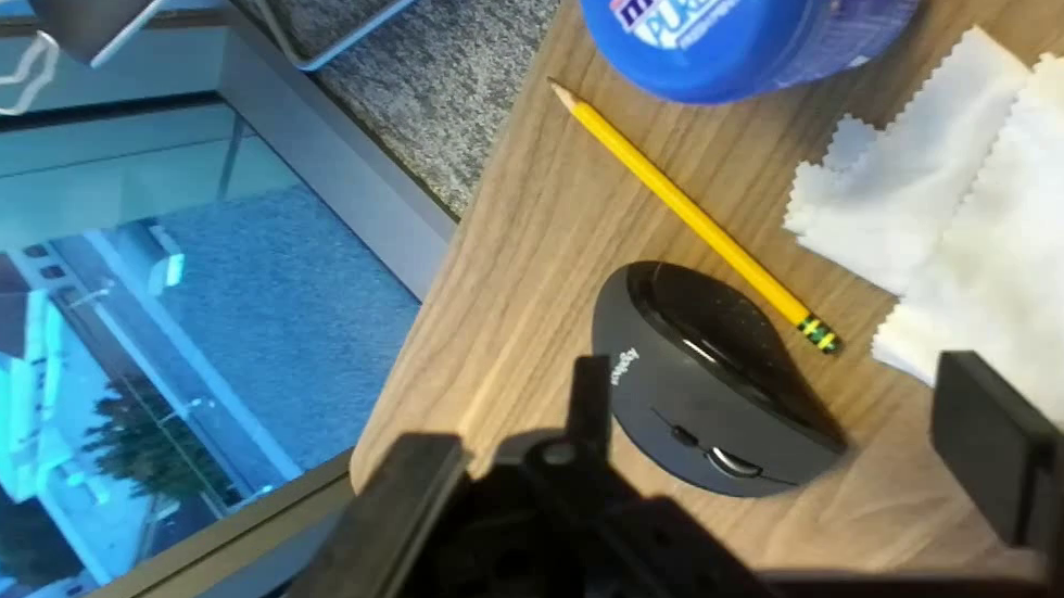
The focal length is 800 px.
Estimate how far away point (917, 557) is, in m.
0.293
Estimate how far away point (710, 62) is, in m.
0.163
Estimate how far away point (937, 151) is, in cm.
23.7
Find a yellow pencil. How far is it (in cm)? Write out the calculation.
Pixel: (694, 216)
Edges: (550, 84), (837, 351)
Apparent span = √((837 - 550)² + (351 - 84)²) = 392 px
Physical span ≈ 14.8 cm
Depth = focal length · physical span / apparent span = 800 · 14.8 / 392 = 30.2 cm
